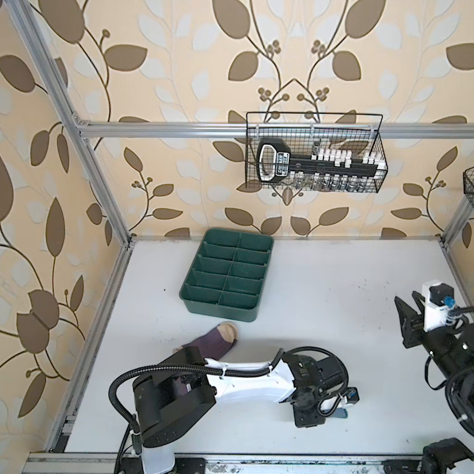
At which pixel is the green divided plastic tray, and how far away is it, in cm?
(226, 275), 103.8 cm
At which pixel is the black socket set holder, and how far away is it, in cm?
(323, 168), 84.7 cm
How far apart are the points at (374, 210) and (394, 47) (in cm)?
49.8
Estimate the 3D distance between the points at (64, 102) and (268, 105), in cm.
52.7
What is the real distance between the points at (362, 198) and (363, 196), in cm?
0.7
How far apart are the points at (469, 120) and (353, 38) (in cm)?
40.5
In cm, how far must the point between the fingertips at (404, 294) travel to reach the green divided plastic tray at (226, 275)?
52.8
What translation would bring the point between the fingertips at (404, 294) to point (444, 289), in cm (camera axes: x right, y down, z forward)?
1.5, -1.7, -12.9
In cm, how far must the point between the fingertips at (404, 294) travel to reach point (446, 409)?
23.8
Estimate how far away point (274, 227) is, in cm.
122.9
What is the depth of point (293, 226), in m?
1.235
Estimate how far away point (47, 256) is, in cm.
85.4
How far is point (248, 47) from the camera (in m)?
0.797
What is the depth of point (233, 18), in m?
0.755
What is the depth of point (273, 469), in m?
0.764
